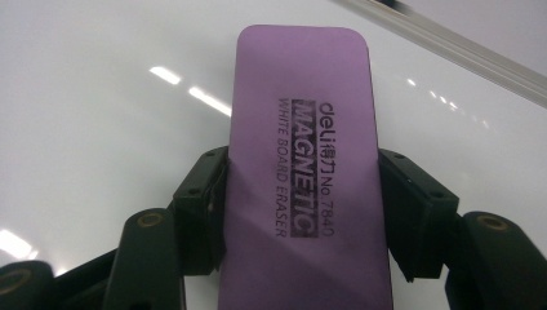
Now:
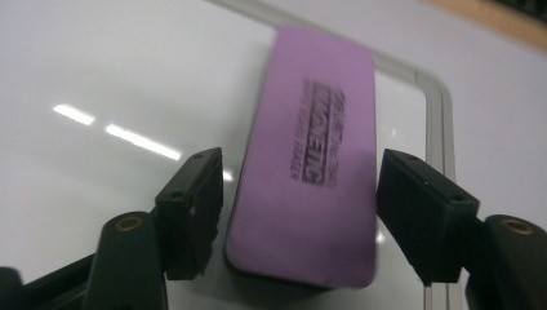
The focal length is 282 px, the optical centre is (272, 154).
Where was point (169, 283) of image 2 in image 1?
on the gripper
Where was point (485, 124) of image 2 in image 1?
out of view
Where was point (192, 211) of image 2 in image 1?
on the gripper
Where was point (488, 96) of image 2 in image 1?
out of view
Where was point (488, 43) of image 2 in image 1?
out of view
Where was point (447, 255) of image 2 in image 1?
on the gripper
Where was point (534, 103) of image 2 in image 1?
out of view
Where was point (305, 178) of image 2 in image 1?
moved
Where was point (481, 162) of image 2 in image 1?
out of view
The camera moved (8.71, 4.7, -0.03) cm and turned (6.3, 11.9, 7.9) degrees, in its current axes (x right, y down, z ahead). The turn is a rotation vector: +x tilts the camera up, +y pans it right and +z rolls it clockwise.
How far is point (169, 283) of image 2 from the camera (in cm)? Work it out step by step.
Same point in image 1: it moves with the camera, so can't triangulate
Depth by eye ~ 10.0 cm
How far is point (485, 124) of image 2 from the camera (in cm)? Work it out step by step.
Same point in image 1: out of view, so can't triangulate
Depth by eye ~ 19.1 cm
